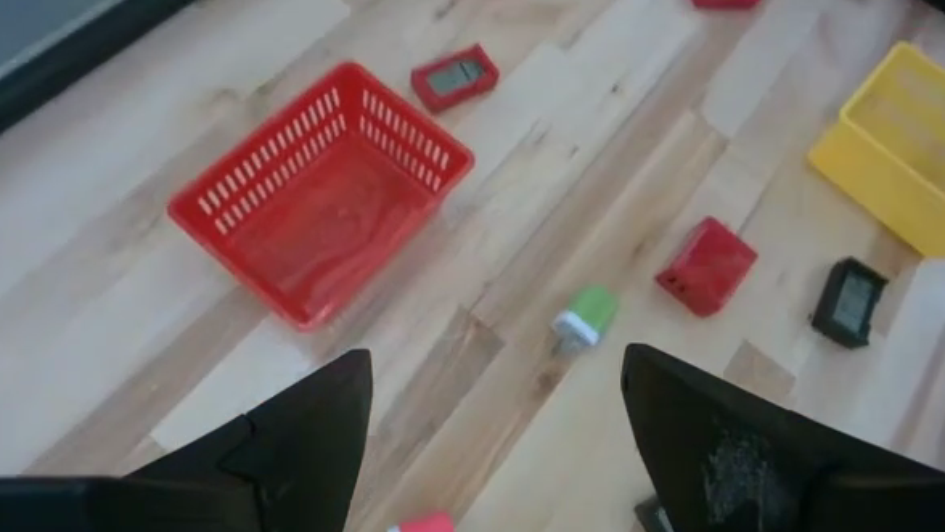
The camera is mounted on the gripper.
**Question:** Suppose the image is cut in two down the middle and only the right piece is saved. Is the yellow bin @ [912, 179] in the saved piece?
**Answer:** yes

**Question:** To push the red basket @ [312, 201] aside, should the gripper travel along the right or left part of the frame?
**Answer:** left

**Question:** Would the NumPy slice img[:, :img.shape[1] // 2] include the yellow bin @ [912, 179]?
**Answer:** no

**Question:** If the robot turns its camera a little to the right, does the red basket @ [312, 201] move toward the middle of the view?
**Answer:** no

